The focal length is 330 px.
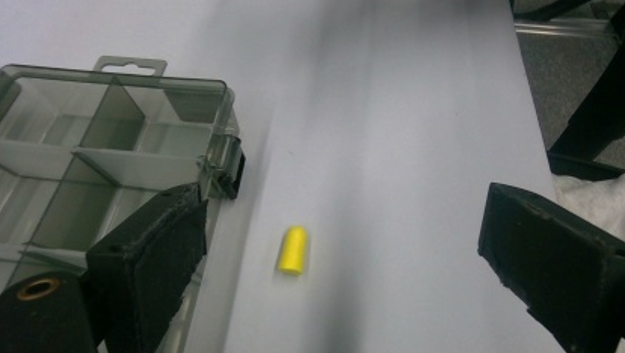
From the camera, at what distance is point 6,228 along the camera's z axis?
0.183 meters

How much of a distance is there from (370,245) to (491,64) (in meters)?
0.166

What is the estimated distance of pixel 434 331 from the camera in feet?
0.525

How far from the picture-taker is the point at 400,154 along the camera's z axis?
8.02 inches

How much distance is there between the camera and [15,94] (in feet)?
0.624

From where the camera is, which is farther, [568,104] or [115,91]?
[568,104]

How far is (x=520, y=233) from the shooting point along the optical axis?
0.080 meters

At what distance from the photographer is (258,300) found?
0.166 metres

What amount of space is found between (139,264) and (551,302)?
0.087m

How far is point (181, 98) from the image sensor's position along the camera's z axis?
19.0 centimetres

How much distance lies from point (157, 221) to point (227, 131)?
0.109m

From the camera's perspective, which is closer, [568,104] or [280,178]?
[280,178]

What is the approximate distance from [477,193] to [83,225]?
8.56 inches

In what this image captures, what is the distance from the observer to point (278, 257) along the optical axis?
176mm

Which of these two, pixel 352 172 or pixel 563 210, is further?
pixel 352 172

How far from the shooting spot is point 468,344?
0.517 feet

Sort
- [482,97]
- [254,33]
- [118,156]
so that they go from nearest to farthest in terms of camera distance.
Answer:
[118,156] → [482,97] → [254,33]

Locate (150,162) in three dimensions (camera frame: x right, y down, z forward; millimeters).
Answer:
(-79, -7, 160)

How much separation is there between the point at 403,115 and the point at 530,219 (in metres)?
0.149

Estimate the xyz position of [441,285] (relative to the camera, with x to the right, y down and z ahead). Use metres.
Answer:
(0.067, 0.057, 0.169)

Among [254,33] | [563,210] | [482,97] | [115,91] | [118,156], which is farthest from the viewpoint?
[254,33]

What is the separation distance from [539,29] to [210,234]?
58.90 inches

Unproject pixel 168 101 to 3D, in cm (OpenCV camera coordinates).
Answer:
(-8.6, -4.4, 19.5)
